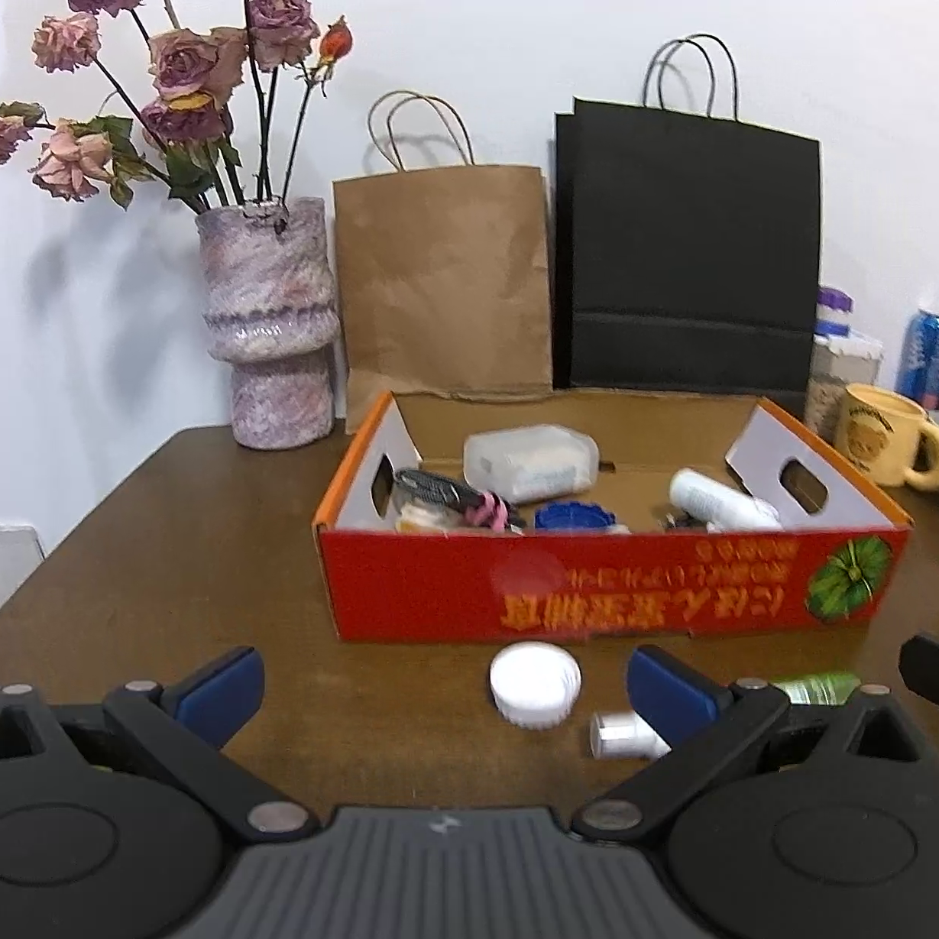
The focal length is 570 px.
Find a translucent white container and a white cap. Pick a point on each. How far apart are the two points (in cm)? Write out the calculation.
Translucent white container: at (545, 460), depth: about 41.3 cm
White cap: at (532, 677), depth: about 25.3 cm
Difference across the image: about 11.8 cm
Depth difference = 41.3 - 25.3 = 16.0 cm
Total distance = sqrt(difference across the image^2 + depth difference^2) = sqrt(11.8^2 + 16.0^2) = 19.9 cm
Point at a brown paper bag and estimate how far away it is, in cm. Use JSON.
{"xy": [439, 253], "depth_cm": 51.1}
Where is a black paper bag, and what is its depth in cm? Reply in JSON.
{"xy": [685, 218], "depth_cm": 43.7}
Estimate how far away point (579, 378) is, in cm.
51.0
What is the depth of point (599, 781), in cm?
21.7
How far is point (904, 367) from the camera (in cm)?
57.8
